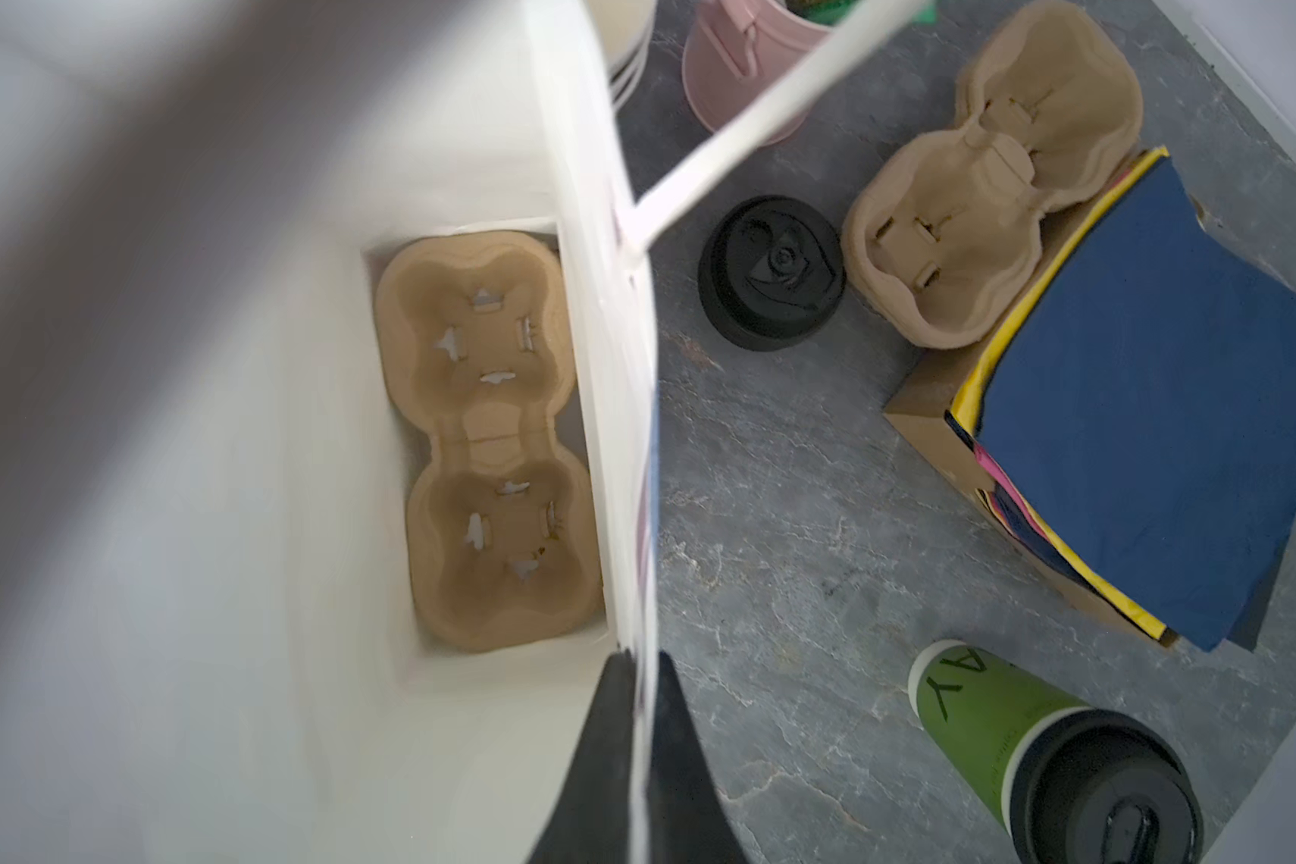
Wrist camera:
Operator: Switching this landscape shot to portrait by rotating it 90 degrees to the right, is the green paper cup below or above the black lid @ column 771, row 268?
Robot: below
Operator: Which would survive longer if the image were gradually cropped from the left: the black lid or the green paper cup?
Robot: the green paper cup
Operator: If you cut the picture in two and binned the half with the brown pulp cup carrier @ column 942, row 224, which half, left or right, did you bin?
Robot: right
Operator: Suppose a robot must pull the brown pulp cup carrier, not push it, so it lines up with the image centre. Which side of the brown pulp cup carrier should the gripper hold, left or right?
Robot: left
